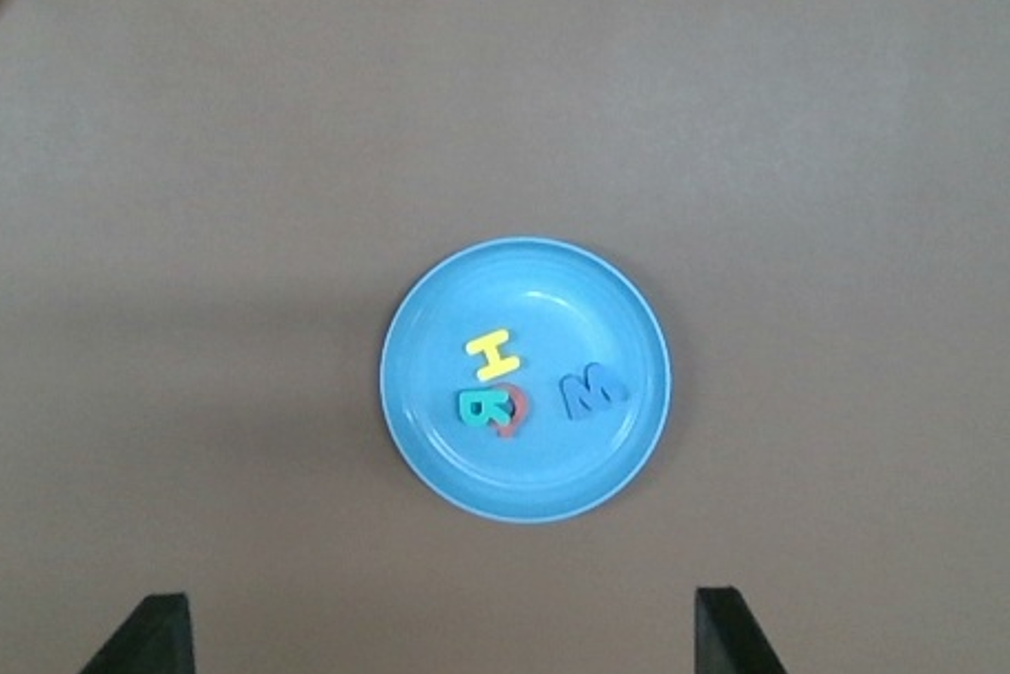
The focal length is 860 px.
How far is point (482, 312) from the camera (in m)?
0.595
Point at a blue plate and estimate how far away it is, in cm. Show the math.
Pixel: (524, 365)
Edge pixels: (381, 381), (670, 381)
Span in pixels = 670 - 381 = 289 px
True span: about 19.8 cm
Depth = focal length * true span / span in pixels = 860 * 19.8 / 289 = 58.9 cm
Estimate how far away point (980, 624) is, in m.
0.596
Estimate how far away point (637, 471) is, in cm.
57.8
